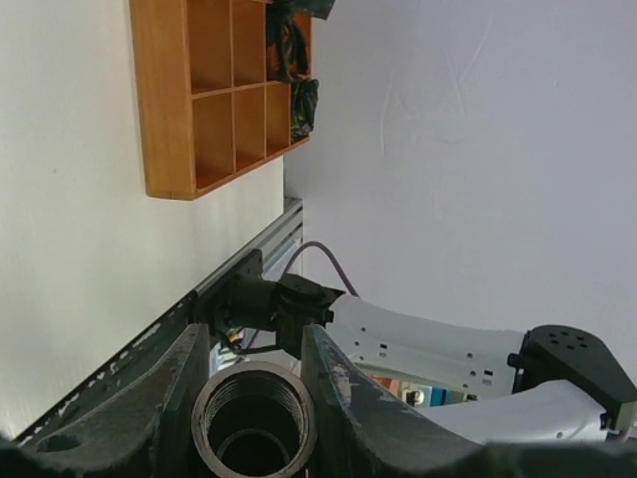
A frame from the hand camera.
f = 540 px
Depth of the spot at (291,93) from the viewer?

26.0 inches, roughly.

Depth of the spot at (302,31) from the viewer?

25.6 inches, roughly.

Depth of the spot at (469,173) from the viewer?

33.2 inches, roughly.

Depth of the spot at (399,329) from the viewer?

22.3 inches, roughly.

